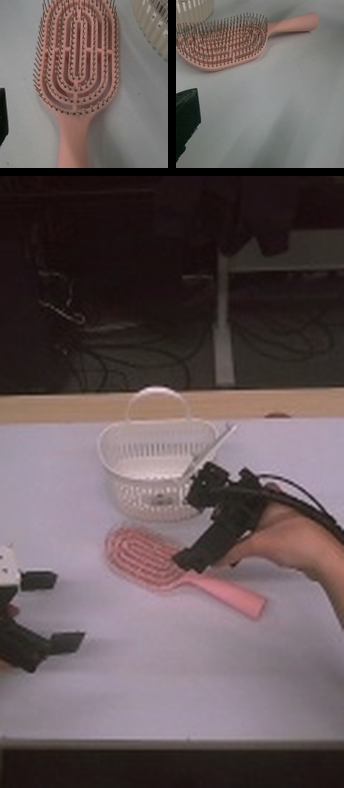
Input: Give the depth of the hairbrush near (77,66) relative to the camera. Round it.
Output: 17 centimeters.
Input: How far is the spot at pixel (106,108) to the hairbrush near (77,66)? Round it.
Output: 4 centimeters.
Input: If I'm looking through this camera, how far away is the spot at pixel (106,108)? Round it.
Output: 18 centimeters.
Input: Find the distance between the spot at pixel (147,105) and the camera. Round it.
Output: 18 centimeters.
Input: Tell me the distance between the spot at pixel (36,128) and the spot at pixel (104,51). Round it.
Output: 9 centimeters.
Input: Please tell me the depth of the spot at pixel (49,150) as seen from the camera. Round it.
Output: 17 centimeters.
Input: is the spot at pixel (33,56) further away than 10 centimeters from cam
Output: Yep.
